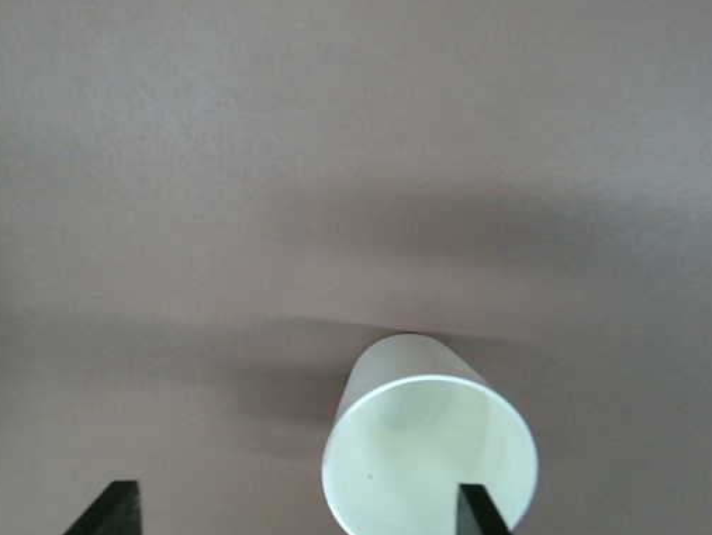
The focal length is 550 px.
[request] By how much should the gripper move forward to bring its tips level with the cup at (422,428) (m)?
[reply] ~0.109 m
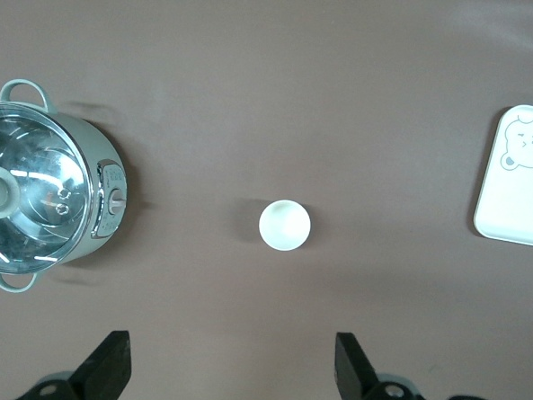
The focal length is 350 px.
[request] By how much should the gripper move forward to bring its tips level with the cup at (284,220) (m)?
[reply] ~0.385 m
